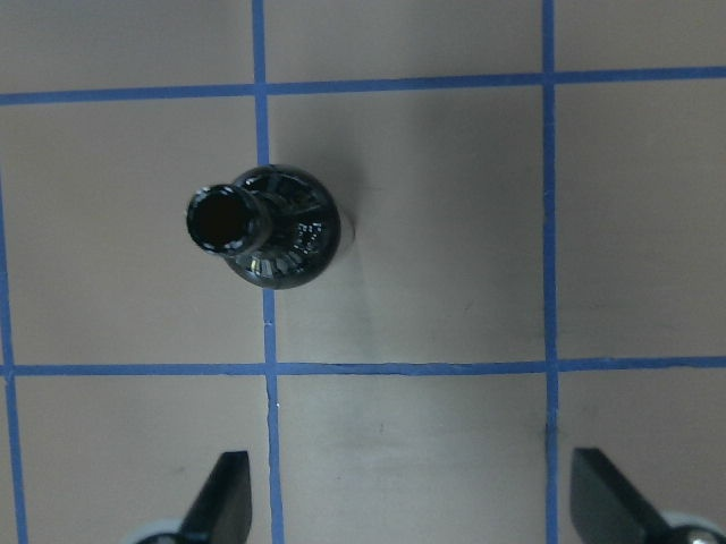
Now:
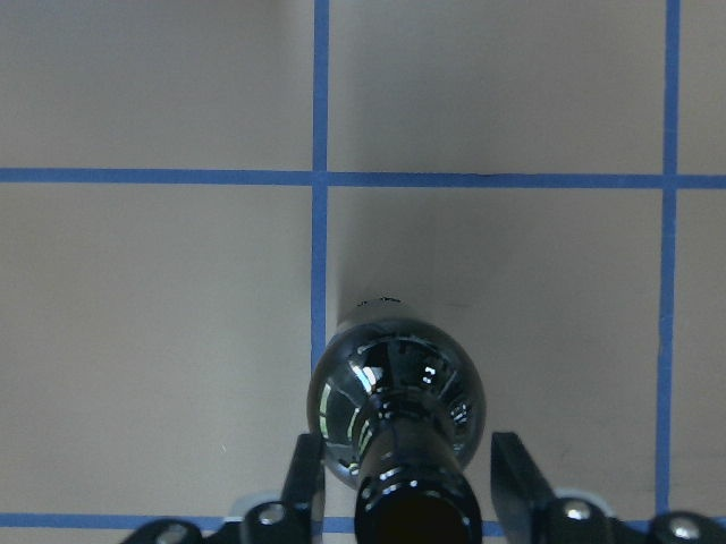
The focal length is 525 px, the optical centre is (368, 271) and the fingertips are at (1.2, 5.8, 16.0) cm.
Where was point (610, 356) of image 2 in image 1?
[503, 227]
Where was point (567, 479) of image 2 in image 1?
[470, 329]
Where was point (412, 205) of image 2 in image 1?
[335, 107]
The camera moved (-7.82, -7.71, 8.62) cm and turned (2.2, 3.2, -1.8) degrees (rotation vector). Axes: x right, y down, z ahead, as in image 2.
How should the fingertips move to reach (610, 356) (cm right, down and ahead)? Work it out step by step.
In image 1: (503, 227)
Lens distortion: small
Without the rotation = (503, 227) rotated by (-2.2, -3.2, 1.8) degrees = (473, 251)
Shift in x = 473 − 610 = -137 px
Pixels from centre = 473 − 368 = 105 px
Depth = (focal length × move right − pixels from centre × move ahead) / shift = (525 × (-7.82) − 105 × 8.62) / (-137) = (-4105.5 − 905.1) / (-137) = -5010.6 / (-137) = 36.6 cm
Right of the camera = (x − centre x) × depth / focal length = (610 − 368) × 36.6 / 525 = 16.9 cm
Down from the camera = (y − centre y) × depth / focal length = (356 − 271) × 36.6 / 525 = 5.9 cm
Offset = (right, down, depth) − fingertips = (16.9, 5.9, 36.6) − (1.2, 5.8, 16.0) = (15.7, 0.1, 20.6) cm
Is that point where the fingertips would close? no
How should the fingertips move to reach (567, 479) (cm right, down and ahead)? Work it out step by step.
In image 1: (470, 329)
Lens distortion: small
Without the rotation = (470, 329) rotated by (-2.2, -3.2, 1.8) degrees = (438, 352)
Shift in x = 438 − 567 = -129 px
Pixels from centre = 438 − 368 = 70 px
Depth = (focal length × move right − pixels from centre × move ahead) / shift = (525 × (-7.82) − 70 × 8.62) / (-129) = (-4105.5 − 603.4) / (-129) = -4708.9 / (-129) = 36.5 cm
Right of the camera ≈ 13.9 cm
Down from the camera ≈ 14.6 cm
Offset = (right, down, depth) − fingertips = (13.9, 14.6, 36.5) − (1.2, 5.8, 16.0) = (12.7, 8.8, 20.5) cm
Is that point where the fingertips would close? no
